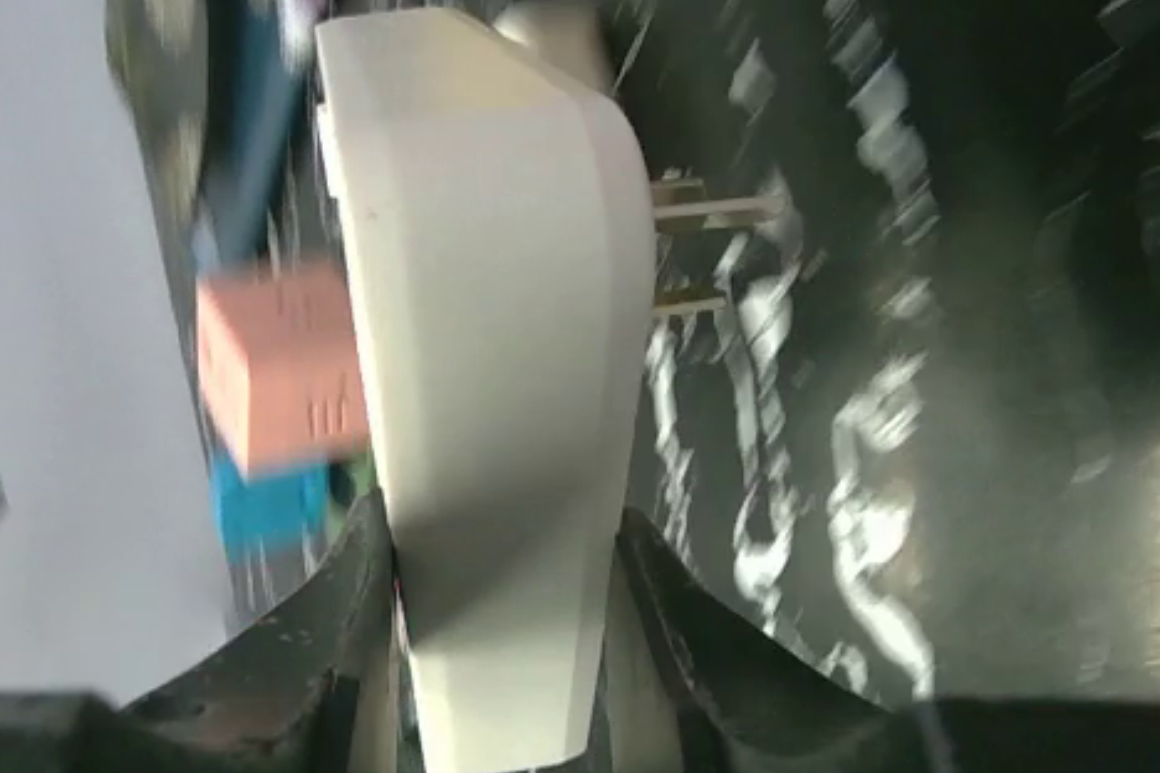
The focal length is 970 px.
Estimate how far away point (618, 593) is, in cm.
11.3
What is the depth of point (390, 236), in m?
0.09
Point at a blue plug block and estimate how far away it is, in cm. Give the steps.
Location: (263, 511)
Endpoints: (214, 505), (325, 505)
Span in pixels = 325 − 214 = 111 px
True span ≈ 5.6 cm
Distance = focal length × true span ÷ span in pixels = 970 × 5.6 ÷ 111 = 48.9 cm
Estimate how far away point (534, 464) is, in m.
0.11
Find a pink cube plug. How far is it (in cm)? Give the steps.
Location: (276, 335)
Endpoints: (262, 265), (293, 464)
Span in pixels = √((293 − 262)² + (464 − 265)²) = 201 px
True span ≈ 8.6 cm
Distance = focal length × true span ÷ span in pixels = 970 × 8.6 ÷ 201 = 41.5 cm
